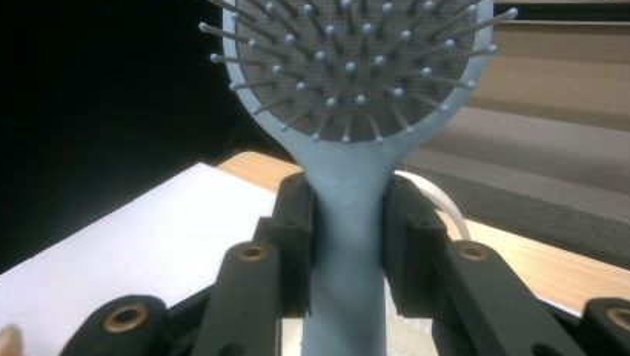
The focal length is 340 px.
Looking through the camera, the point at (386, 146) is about 8.6 centimeters away.
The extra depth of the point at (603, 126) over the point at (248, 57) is 125.8 centimeters.
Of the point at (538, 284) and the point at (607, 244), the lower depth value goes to the point at (538, 284).
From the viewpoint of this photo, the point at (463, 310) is 6.0 centimeters away.
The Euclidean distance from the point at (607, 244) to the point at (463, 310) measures 181.7 centimeters.
